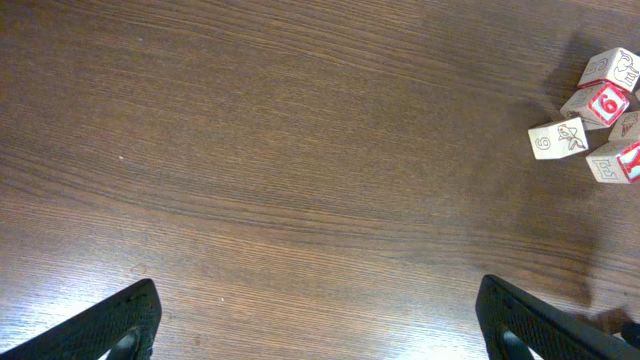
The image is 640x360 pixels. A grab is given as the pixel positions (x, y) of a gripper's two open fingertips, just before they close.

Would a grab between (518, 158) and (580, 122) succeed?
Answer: No

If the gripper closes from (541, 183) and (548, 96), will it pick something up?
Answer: Yes

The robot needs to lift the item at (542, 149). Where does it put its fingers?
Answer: [[546, 98], [553, 181]]

